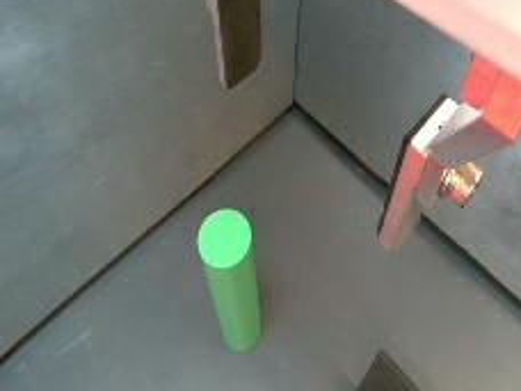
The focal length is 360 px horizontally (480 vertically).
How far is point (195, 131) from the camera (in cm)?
35.0
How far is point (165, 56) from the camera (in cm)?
33.2
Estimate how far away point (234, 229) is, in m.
0.22
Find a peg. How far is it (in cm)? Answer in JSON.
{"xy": [231, 277], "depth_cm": 21.6}
